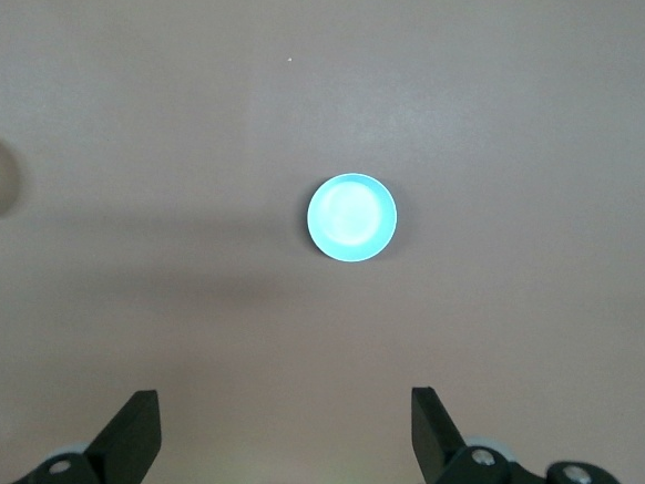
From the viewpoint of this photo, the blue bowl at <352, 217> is 0.609 m away.
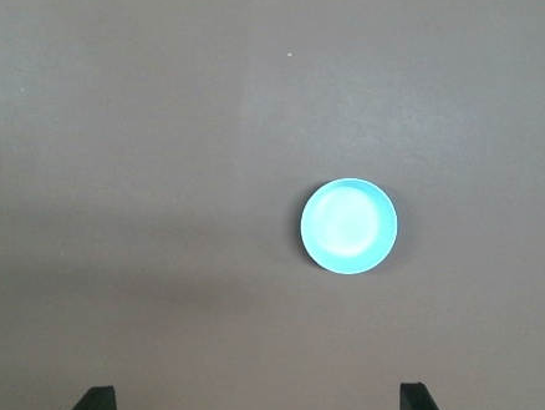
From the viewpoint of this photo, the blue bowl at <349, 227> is 0.626 m away.
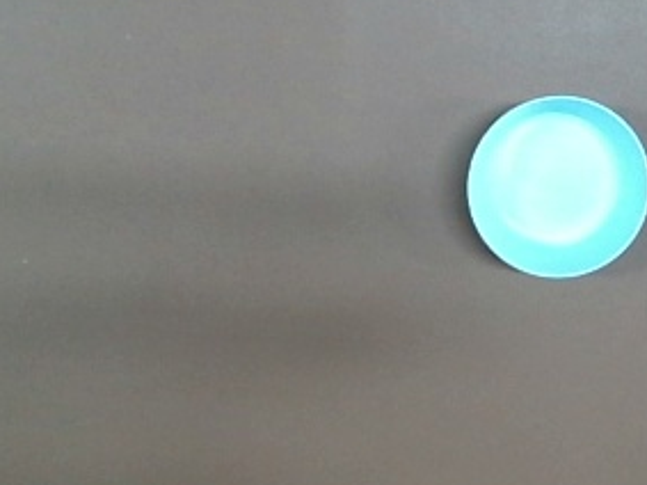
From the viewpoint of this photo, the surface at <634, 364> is 0.615 m away.
